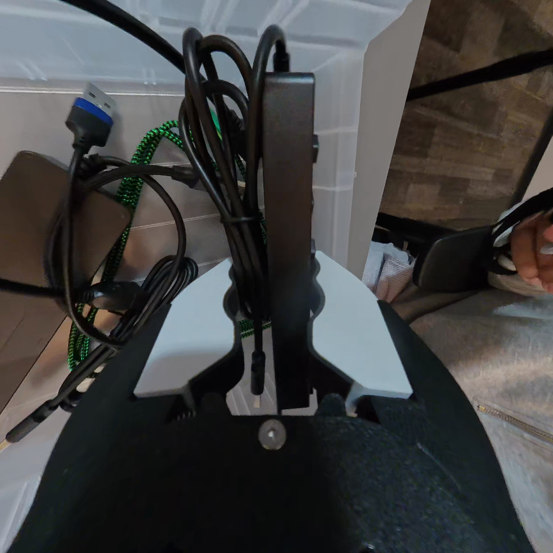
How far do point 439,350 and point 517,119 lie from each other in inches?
81.49

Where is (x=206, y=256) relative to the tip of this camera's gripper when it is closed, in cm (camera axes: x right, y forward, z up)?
(-5.1, 3.0, 0.6)

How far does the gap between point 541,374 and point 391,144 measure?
30.8 centimetres

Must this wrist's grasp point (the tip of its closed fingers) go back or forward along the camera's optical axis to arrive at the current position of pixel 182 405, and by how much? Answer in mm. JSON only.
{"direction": "back", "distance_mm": 81}

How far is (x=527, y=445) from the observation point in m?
0.256

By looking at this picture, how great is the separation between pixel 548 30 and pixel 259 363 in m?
2.360

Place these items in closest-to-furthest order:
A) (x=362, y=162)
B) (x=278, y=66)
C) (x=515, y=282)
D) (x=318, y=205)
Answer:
(x=278, y=66), (x=318, y=205), (x=362, y=162), (x=515, y=282)

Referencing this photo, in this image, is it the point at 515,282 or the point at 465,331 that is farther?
the point at 465,331

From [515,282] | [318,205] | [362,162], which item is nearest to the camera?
[318,205]

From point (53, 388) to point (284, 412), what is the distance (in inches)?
8.34

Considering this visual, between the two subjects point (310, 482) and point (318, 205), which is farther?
point (318, 205)

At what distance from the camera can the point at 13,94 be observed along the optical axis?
0.348 feet

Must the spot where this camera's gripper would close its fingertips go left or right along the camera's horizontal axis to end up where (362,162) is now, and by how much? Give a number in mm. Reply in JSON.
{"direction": "right", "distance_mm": 79}

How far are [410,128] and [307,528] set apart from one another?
1.464 metres

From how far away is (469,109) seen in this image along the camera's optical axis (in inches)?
49.19

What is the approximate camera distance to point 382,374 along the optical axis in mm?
66

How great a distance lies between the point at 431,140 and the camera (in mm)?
1209

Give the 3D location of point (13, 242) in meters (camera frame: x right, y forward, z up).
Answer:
(-0.119, 0.105, 0.016)

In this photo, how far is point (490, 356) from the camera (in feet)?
0.983

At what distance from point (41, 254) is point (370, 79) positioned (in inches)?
9.53

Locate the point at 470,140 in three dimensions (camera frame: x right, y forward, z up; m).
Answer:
(1.133, 1.355, 0.795)

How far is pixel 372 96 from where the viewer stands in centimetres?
18.5

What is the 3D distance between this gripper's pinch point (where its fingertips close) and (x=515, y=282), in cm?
33.3

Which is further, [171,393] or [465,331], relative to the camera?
[465,331]

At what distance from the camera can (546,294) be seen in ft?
0.984

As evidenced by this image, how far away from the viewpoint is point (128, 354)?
7.2 centimetres

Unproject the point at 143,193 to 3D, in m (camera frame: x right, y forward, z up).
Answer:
(-0.081, 0.141, 0.051)
